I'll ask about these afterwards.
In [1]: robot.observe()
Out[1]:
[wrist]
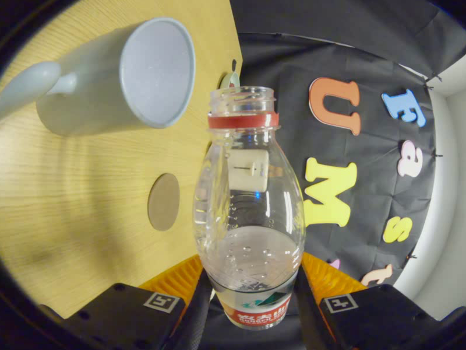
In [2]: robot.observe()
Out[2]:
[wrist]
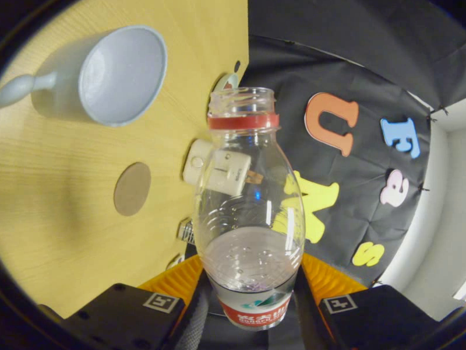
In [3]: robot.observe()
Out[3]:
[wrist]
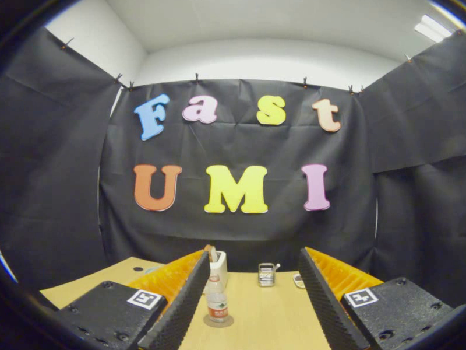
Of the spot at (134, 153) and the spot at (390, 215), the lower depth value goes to the spot at (390, 215).
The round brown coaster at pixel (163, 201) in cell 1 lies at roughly 35 cm from the camera.
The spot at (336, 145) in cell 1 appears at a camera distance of 77 cm.
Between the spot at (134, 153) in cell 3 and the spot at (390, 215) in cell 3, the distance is 166 cm.
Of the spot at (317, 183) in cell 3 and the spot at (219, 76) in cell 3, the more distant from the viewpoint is the spot at (219, 76) in cell 3.
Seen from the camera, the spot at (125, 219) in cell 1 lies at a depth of 25 cm.
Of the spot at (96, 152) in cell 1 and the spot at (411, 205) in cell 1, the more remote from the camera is the spot at (411, 205) in cell 1.
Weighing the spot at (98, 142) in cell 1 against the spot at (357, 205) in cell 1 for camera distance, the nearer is the spot at (98, 142) in cell 1.
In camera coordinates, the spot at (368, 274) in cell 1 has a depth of 79 cm.
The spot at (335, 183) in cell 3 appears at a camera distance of 98 cm.
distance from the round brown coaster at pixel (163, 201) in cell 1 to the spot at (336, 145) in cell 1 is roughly 77 cm
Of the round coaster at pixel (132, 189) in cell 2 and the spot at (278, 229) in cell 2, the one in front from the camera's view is the spot at (278, 229) in cell 2.
